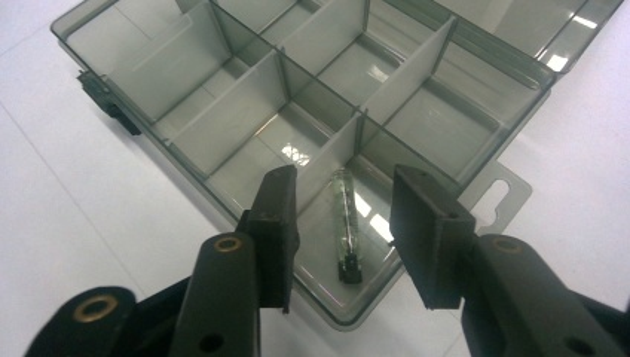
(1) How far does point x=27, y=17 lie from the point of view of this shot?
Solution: 21.6 centimeters
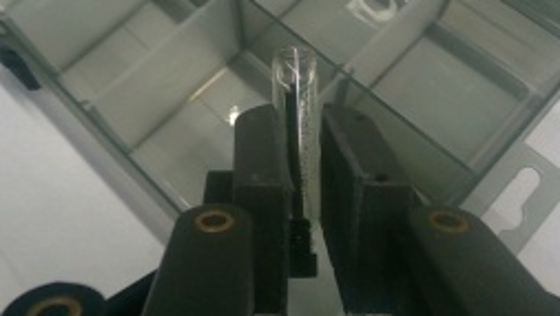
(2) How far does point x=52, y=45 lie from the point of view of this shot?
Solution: 17.5 centimeters
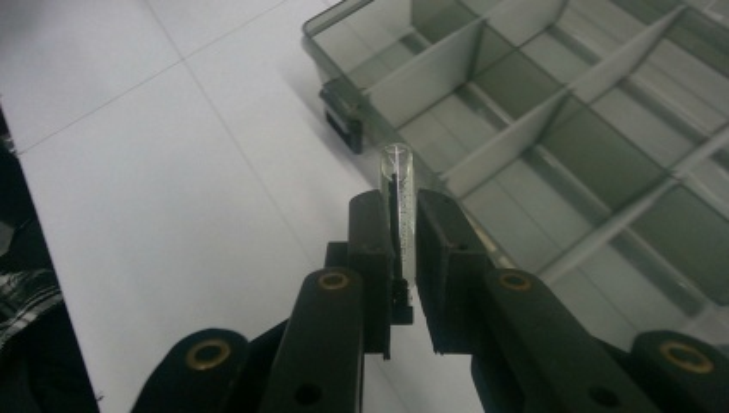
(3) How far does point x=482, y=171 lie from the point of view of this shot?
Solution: 15.7 centimeters
